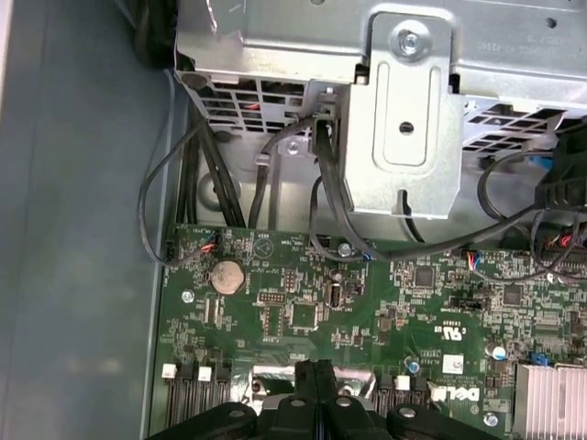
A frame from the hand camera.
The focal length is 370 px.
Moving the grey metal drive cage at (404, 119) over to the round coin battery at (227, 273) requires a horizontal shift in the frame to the left.
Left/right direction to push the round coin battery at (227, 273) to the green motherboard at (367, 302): right.
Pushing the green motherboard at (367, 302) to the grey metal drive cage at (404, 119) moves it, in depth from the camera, closer
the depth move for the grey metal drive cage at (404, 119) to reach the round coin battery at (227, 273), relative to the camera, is farther
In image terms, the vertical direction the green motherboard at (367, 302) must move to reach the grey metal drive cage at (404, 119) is up.
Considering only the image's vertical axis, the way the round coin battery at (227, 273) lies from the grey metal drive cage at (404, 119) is down.
